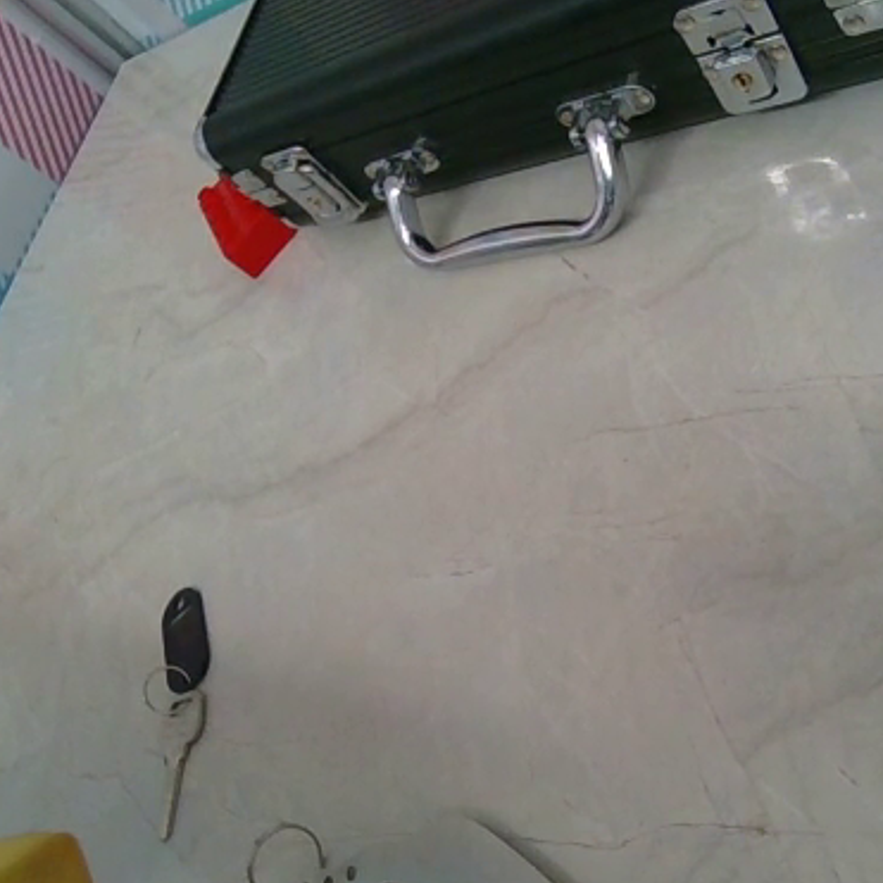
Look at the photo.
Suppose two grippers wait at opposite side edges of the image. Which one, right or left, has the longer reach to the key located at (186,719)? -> right
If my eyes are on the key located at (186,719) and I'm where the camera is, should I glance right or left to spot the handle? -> right
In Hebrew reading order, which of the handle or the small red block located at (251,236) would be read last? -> the small red block
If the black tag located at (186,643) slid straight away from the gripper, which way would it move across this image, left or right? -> left
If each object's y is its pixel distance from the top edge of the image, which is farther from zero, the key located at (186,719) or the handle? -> the key
